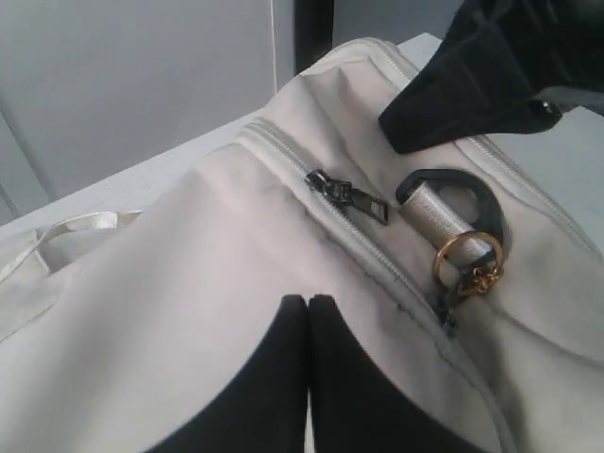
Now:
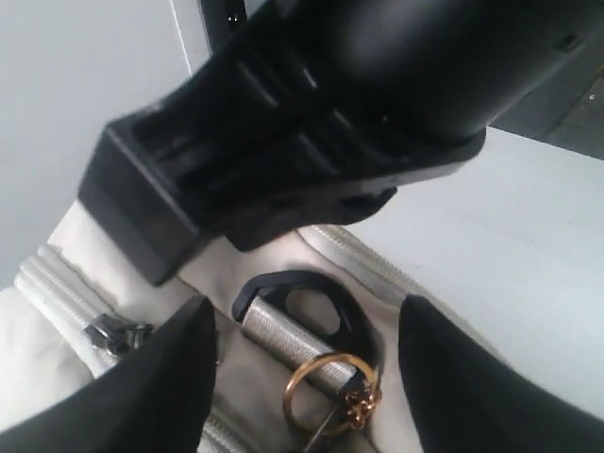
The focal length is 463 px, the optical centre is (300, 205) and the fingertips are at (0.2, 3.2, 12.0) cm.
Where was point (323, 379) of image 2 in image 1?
[461, 253]
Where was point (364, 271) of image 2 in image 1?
[507, 178]
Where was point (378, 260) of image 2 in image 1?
[522, 173]
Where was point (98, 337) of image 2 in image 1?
[318, 181]
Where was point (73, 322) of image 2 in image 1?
[294, 171]
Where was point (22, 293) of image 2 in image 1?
[246, 148]
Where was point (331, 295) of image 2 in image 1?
[477, 193]
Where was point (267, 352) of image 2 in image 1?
[419, 227]
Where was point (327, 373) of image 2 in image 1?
[465, 248]
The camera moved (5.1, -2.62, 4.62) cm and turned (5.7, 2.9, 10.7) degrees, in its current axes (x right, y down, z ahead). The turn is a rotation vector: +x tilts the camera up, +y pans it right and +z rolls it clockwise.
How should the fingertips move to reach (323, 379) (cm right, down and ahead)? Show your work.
Match in image 1: (461, 253)
Lens distortion: small
Without the rotation = (461, 253) rotated by (-5.7, -2.9, -10.7) degrees = (447, 270)
Disparity in x = 447 − 323 = 124 px
Pixels from centre = 447 − 300 = 147 px
Depth = (focal length × move right − pixels from centre × move ahead) ÷ disparity = (463 × 5.1 − 147 × 4.62) ÷ 124 = (2361.3 − 679.14) ÷ 124 = 1682.16 ÷ 124 = 13.6 cm
Right of the camera = (x − centre x) × depth ÷ focal length = (323 − 300) × 13.6 ÷ 463 = 0.7 cm
Down from the camera = (y − centre y) × depth ÷ focal length = (379 − 205) × 13.6 ÷ 463 = 5.1 cm
Offset = (right, down, depth) − fingertips = (0.7, 5.1, 13.6) − (0.2, 3.2, 12.0) = (0.5, 1.9, 1.6) cm
Between the fingers? no
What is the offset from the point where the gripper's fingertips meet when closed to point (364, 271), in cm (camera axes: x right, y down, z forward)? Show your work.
Match in image 1: (507, 178)
Lens distortion: small
Without the rotation = (507, 178) rotated by (-5.7, -2.9, -10.7) degrees = (475, 189)
Disparity in x = 475 − 364 = 111 px
Pixels from centre = 475 − 300 = 175 px
Depth = (focal length × move right − pixels from centre × move ahead) ÷ disparity = (463 × 5.1 − 175 × 4.62) ÷ 111 = (2361.3 − 808.5) ÷ 111 = 1552.8 ÷ 111 = 14.0 cm
Right of the camera = (x − centre x) × depth ÷ focal length = (364 − 300) × 14.0 ÷ 463 = 1.9 cm
Down from the camera = (y − centre y) × depth ÷ focal length = (271 − 205) × 14.0 ÷ 463 = 2.0 cm
Offset = (right, down, depth) − fingertips = (1.9, 2.0, 14.0) − (0.2, 3.2, 12.0) = (1.7, -1.2, 2.0) cm
Between the fingers? no
